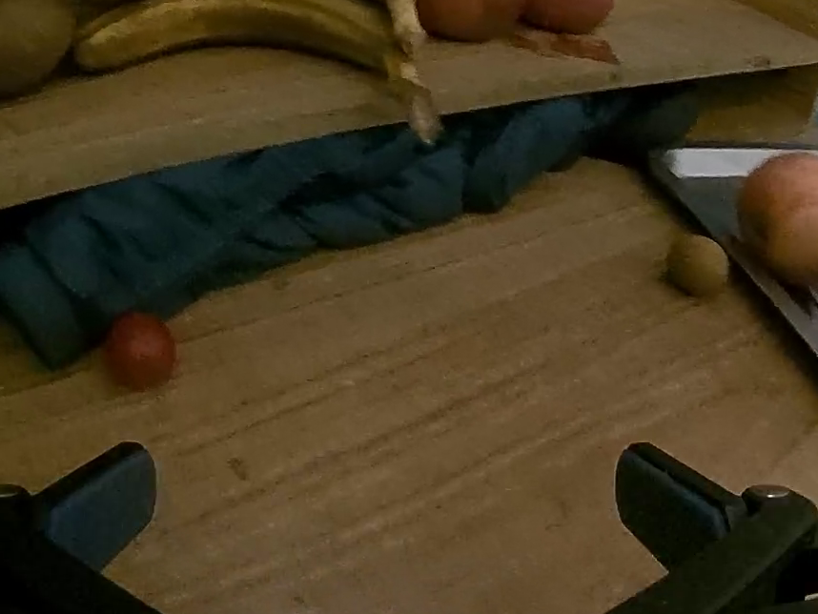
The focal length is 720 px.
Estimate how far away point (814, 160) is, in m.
0.29
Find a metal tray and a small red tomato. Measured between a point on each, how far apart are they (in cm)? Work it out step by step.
Metal tray: pixel (703, 177), depth ~ 39.2 cm
Small red tomato: pixel (141, 350), depth ~ 22.5 cm
Gap across the image ~ 28.2 cm
Depth gap = 39.2 - 22.5 = 16.7 cm
Distance = sqrt(gap across the image**2 + depth gap**2) = sqrt(28.2**2 + 16.7**2) = 32.8 cm
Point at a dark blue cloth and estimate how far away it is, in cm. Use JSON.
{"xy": [152, 242], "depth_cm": 24.1}
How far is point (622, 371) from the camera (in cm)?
25.9
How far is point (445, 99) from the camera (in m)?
0.30
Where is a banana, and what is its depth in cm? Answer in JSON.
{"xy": [327, 23], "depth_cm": 29.1}
